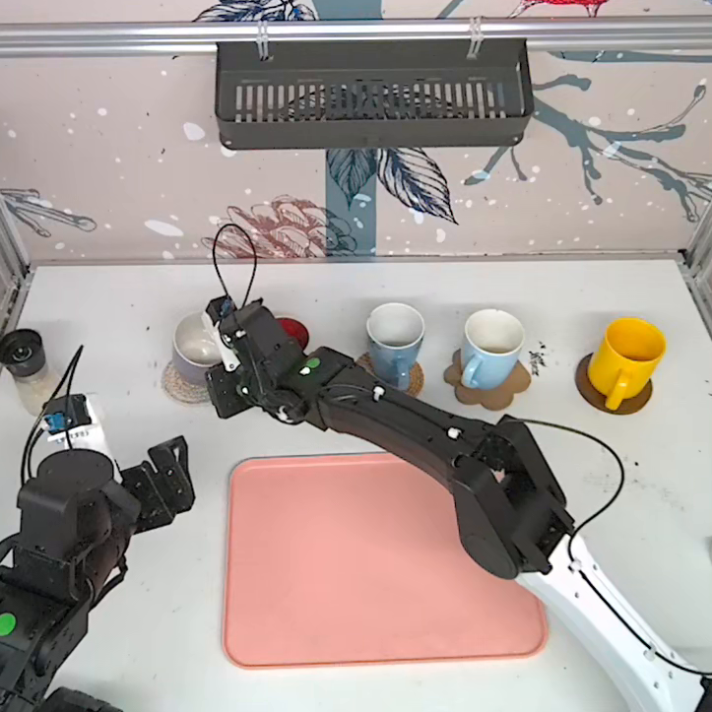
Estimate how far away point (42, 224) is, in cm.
121.9
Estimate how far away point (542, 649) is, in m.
0.824
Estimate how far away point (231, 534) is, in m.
0.914
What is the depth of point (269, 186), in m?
1.173
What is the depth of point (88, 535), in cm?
54.9
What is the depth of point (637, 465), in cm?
98.5
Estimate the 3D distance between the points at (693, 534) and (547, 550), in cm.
38.0
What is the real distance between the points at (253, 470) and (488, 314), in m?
0.394
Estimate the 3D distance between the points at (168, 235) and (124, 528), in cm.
69.8
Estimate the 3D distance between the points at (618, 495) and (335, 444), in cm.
27.6
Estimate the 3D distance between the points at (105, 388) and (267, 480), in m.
0.298
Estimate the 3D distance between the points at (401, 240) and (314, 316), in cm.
21.5
